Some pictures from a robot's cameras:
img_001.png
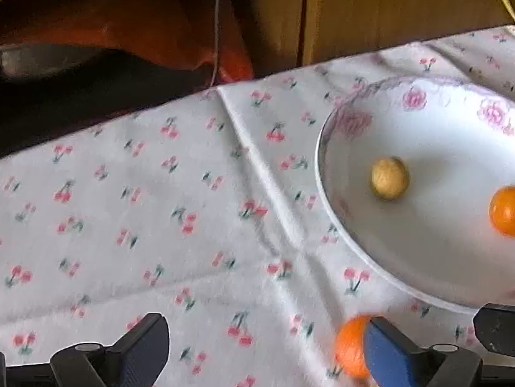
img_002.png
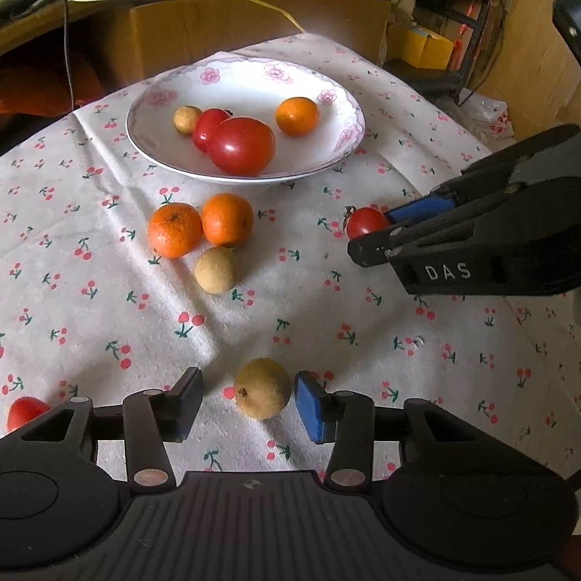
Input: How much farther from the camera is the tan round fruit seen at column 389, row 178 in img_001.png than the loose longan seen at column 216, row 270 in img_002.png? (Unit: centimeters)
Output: 9.1 centimetres
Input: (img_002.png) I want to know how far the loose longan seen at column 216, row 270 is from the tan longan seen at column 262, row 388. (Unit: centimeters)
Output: roughly 6.6 centimetres
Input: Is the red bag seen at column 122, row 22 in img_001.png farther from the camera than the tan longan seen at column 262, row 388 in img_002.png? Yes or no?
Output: yes
